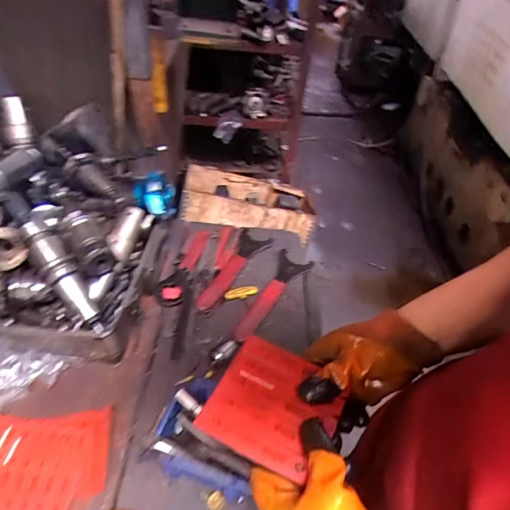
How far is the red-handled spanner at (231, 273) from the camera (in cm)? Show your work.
Edges: (269, 238), (201, 312)
True span ≈ 18.3 cm
Span in pixels = √((269 - 201)² + (312 - 238)²) = 100 px
Focal length ≈ 400 px
Depth = focal length · true span / span in pixels = 400 · 18.3 / 100 = 73.2 cm
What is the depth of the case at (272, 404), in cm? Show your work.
Edges: (226, 368), (334, 433)
True span ≈ 12.0 cm
Span in pixels = √((334 - 226)² + (433 - 368)²) = 126 px
Depth = focal length · true span / span in pixels = 400 · 12.0 / 126 = 38.1 cm
